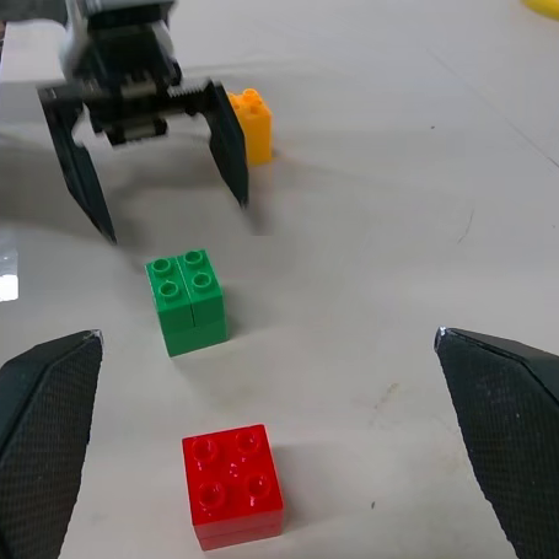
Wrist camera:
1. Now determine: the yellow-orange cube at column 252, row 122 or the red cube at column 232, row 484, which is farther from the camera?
The yellow-orange cube is farther.
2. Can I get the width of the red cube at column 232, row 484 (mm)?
I'd say 30 millimeters.
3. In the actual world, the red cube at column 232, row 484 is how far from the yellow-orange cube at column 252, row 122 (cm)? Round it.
The distance is about 22 centimeters.
